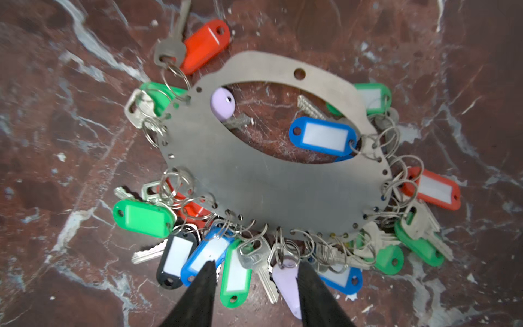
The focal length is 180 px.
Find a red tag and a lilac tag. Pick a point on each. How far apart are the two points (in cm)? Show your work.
Red tag: pixel (207, 42), depth ≈ 13.7 cm
Lilac tag: pixel (222, 99), depth ≈ 13.8 cm
Difference across the image ≈ 4.1 cm
Depth difference = 13.8 − 13.7 = 0.1 cm
Total distance = √(difference across the image² + depth difference²) = √(4.1² + 0.1²) = 4.1 cm
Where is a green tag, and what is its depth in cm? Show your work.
Pixel: (140, 217)
Opposite edges: (139, 232), (147, 203)
Apparent size = √((147 − 139)² + (232 − 203)²) = 30 px
True size ≈ 2.2 cm
Depth = focal length × true size / apparent size = 180 × 2.2 / 30 = 13.2 cm
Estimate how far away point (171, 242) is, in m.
0.14
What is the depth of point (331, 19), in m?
0.14
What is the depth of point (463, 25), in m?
0.14
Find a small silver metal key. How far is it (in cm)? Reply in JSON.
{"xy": [169, 48], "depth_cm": 14.0}
